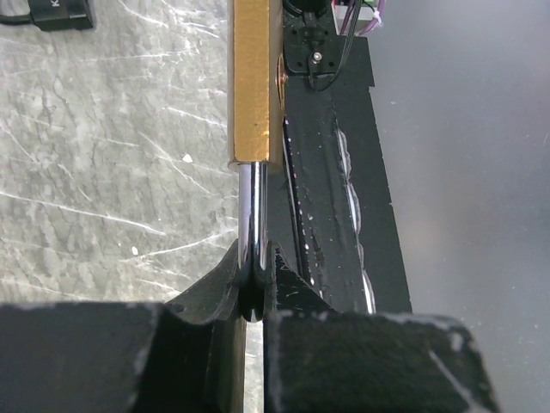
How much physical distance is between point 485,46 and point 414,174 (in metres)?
0.234

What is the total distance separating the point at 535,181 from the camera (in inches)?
18.32

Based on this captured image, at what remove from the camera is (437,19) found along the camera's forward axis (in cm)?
45.6

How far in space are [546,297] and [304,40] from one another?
457 mm

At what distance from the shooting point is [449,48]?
45.5 cm

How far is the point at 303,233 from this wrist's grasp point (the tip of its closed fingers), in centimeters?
22.6

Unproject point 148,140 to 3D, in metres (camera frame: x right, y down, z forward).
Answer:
(-0.129, -0.070, 0.344)

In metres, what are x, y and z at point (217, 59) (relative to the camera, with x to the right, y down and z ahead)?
(-0.062, -0.166, 0.373)

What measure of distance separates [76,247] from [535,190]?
575mm

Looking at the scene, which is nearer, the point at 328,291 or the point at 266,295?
the point at 266,295

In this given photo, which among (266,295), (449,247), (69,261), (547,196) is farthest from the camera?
(547,196)

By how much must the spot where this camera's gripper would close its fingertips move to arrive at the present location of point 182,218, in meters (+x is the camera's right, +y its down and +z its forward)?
(-0.087, -0.007, 0.193)

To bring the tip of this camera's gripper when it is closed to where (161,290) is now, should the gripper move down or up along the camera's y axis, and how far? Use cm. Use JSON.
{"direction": "down", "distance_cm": 6.2}

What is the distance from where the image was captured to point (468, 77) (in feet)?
1.500

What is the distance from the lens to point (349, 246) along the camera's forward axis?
381mm

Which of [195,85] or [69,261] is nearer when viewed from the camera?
[69,261]

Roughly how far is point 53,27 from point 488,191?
21.13 inches

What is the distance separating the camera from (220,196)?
0.355 metres

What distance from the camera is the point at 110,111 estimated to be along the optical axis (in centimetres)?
33.8

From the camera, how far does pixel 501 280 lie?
42.8 centimetres

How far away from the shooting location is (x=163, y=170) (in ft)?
1.129

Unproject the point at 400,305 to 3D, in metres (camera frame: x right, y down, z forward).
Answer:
(0.146, 0.111, 0.387)

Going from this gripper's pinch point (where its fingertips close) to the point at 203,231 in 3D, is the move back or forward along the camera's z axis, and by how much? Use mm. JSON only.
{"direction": "forward", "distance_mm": 197}

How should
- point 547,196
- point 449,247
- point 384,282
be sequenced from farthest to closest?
1. point 547,196
2. point 449,247
3. point 384,282

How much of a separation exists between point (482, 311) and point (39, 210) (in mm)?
507

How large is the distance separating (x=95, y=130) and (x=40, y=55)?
90mm
